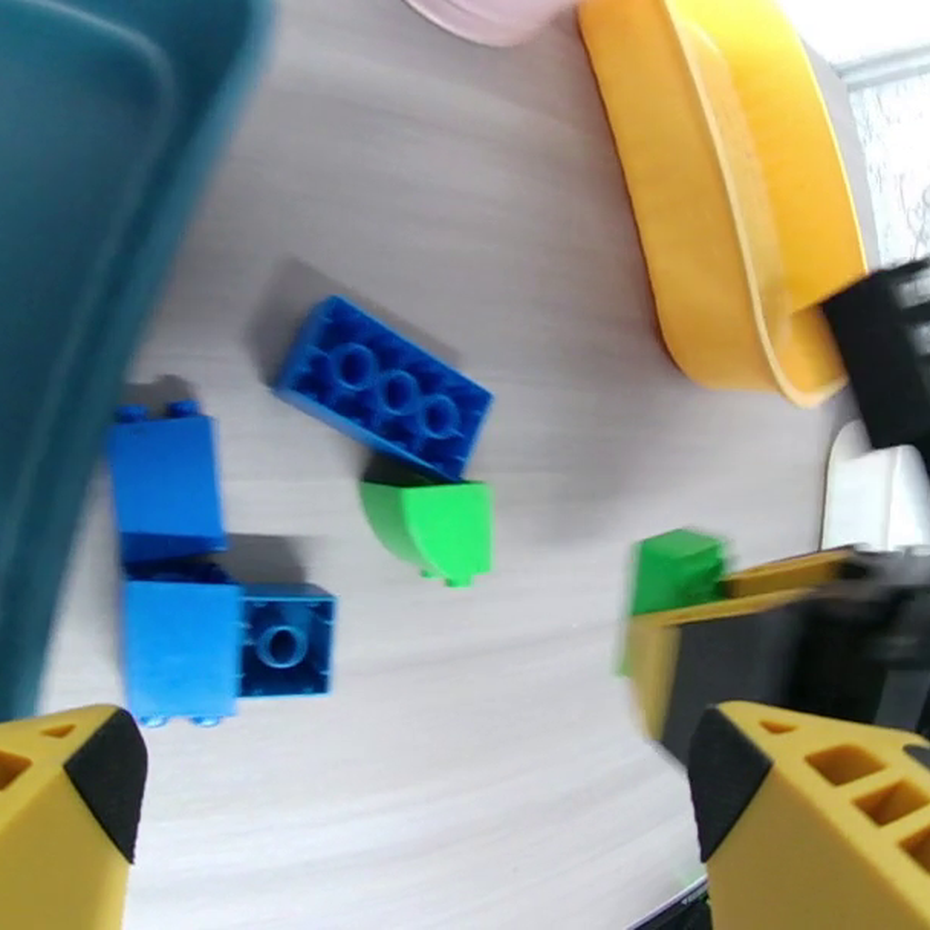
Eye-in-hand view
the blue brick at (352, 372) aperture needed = 3.4cm.
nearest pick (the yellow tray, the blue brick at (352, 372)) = The blue brick.
